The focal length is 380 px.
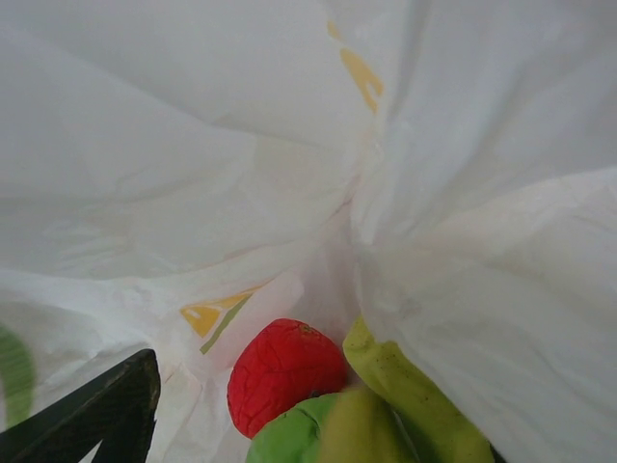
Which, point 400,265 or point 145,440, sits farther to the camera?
point 400,265

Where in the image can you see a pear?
[385, 410]

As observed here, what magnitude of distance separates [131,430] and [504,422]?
0.275 ft

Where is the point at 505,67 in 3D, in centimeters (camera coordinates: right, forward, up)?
(9.1, 17.5, 7.7)

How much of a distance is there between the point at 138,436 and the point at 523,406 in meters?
0.083

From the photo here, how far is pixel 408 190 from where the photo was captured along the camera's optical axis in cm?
19.2

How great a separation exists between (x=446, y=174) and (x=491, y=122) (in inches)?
1.18

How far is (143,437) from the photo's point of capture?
86 millimetres

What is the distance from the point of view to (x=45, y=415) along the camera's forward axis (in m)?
0.063

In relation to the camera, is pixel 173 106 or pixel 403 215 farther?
pixel 173 106

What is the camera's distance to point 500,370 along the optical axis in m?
0.085

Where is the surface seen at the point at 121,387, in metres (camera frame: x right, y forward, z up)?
(-0.039, 0.078, -0.032)

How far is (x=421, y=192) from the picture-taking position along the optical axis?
188mm

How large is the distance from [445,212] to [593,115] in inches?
2.74

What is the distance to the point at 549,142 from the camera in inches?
6.34

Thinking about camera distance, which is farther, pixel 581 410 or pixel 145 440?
pixel 145 440

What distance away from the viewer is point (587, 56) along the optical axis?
158mm

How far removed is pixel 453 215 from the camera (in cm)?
17.9
